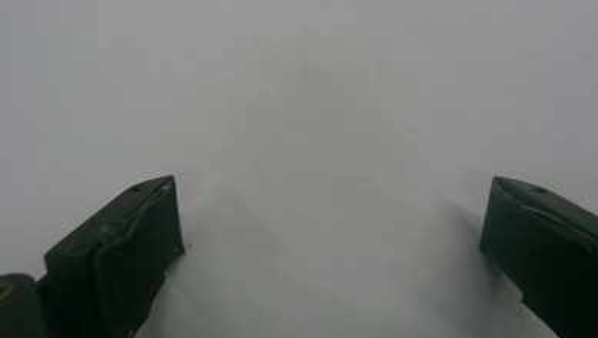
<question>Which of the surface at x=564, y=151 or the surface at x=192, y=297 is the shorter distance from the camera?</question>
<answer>surface at x=192, y=297</answer>
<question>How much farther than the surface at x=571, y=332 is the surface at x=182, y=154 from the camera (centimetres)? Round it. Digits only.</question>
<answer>6</answer>
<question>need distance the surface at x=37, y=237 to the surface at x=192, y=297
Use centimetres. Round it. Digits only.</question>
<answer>6</answer>
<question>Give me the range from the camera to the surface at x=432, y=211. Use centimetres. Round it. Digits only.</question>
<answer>12</answer>
